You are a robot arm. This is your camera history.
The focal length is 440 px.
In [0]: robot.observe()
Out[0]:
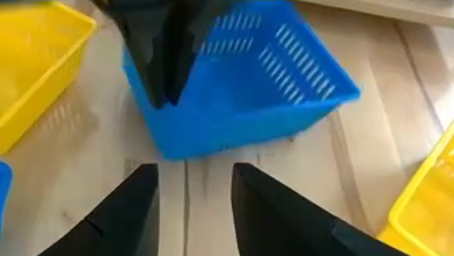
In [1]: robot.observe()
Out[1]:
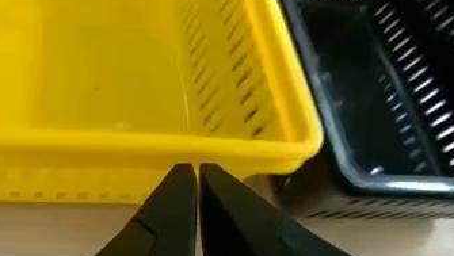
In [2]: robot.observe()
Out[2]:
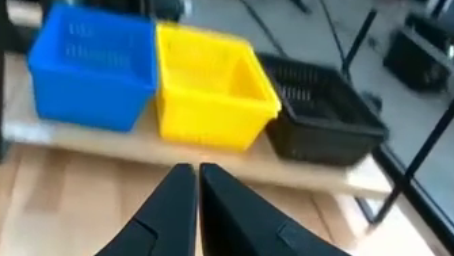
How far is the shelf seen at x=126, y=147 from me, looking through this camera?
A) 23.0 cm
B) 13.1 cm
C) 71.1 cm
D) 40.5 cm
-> D
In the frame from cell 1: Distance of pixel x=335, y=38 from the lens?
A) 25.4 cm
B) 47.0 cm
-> A
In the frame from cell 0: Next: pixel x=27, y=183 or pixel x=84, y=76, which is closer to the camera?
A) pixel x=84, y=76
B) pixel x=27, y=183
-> B
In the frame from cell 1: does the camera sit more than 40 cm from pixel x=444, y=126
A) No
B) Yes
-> A
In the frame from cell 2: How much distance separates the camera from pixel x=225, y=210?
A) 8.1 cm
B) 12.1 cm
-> A
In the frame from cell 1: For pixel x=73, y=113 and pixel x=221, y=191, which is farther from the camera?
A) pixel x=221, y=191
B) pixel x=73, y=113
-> B
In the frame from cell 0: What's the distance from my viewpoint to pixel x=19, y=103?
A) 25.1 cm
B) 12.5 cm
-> A
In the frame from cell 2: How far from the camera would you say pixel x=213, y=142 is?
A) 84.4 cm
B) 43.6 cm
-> B
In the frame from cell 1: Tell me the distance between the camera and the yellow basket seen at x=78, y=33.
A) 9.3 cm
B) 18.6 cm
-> B
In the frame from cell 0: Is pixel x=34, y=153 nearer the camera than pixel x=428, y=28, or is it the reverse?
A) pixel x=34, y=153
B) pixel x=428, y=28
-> A
